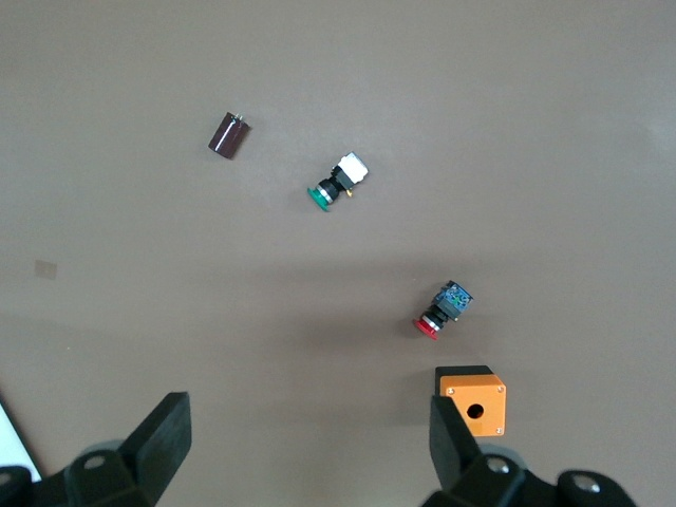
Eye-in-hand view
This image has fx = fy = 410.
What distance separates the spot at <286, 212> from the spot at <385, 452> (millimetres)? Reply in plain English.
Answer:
Between the spot at <286, 212> and the spot at <385, 452>, the distance is 381 mm.
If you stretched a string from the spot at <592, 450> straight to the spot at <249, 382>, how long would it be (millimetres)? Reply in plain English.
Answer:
The 3D distance between the spot at <592, 450> and the spot at <249, 382> comes to 517 mm.
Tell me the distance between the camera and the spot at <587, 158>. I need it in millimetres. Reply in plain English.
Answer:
The distance from the camera to the spot at <587, 158> is 540 mm.
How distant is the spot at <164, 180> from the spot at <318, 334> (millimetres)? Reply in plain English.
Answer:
A straight line from the spot at <318, 334> to the spot at <164, 180> would be 297 mm long.
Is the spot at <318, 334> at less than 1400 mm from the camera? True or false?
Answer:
True
